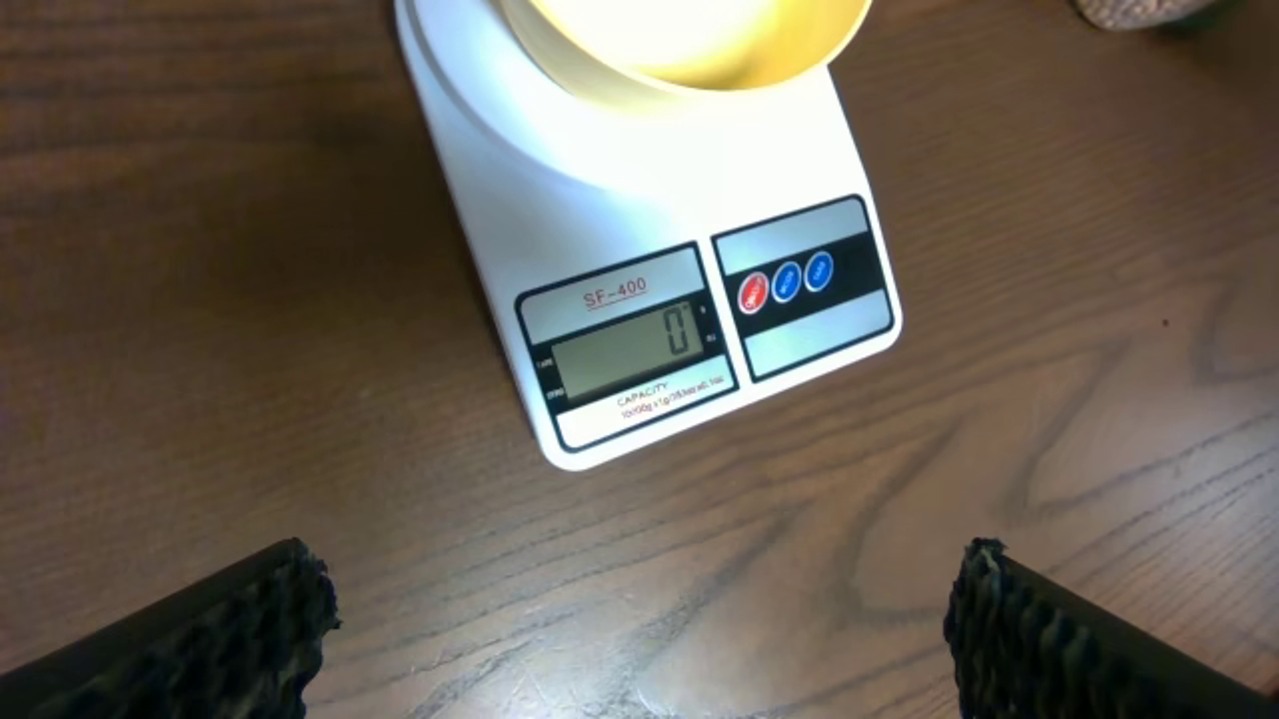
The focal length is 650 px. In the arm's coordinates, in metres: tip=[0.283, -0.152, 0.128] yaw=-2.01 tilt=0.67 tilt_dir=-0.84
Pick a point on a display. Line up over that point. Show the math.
Display: at (646, 342)
Going straight down, the gripper lands at: (526, 513)
Gap right in the image ≈ 0.036 m
Gap up in the image ≈ 0.058 m
Image right, in the arm's axes = (cos(yaw), sin(yaw)) = (cos(-2.01), sin(-2.01)) = (-0.425, -0.905)
Image up, in the arm's axes = (-sin(yaw), cos(yaw)) = (0.905, -0.425)
Move = gap right * image right + gap up * image up = 0.036 * (-0.425, -0.905) + 0.058 * (0.905, -0.425) = (0.037, -0.057) m
Goal = tip + move = (0.283, -0.152) + (0.037, -0.057) = (0.320, -0.209) m
Distance to move = sqrt(0.037^2 + (-0.057)^2) = 0.068 m
Lined up before moving (within 0.02 m)? 0.068 >= 0.02, so no
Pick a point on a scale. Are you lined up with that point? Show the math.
Scale: at (672, 228)
Going straight down, the gripper lands at: (526, 513)
Gap right in the image ≈ 0.044 m
Gap up in the image ≈ 0.098 m
Image right, in the arm's axes = (cos(yaw), sin(yaw)) = (cos(-2.01), sin(-2.01)) = (-0.425, -0.905)
Image up, in the arm's axes = (-sin(yaw), cos(yaw)) = (0.905, -0.425)
Move = gap right * image right + gap up * image up = 0.044 * (-0.425, -0.905) + 0.098 * (0.905, -0.425) = (0.070, -0.081) m
Goal = tip + move = (0.283, -0.152) + (0.070, -0.081) = (0.353, -0.233) m
Distance to move = sqrt(0.070^2 + (-0.081)^2) = 0.107 m
Lined up (within 0.02 m)? 0.107 >= 0.02, so no
